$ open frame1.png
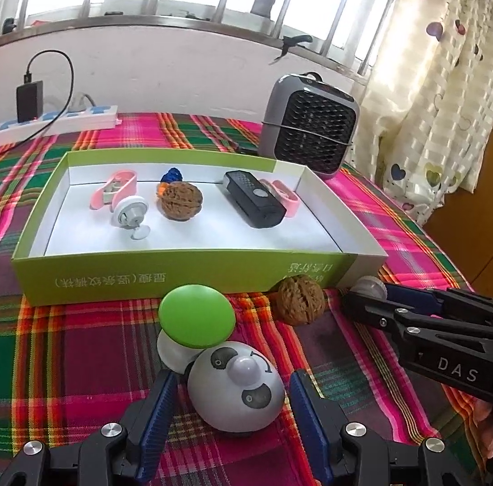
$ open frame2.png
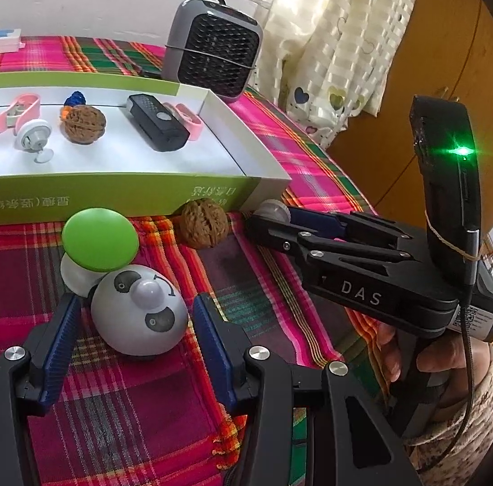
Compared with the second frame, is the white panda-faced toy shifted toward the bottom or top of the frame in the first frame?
bottom
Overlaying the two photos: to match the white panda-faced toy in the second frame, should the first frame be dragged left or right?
left
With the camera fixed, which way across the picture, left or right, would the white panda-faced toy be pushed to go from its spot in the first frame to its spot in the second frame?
left
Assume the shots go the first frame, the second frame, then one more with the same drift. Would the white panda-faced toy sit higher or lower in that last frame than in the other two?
higher
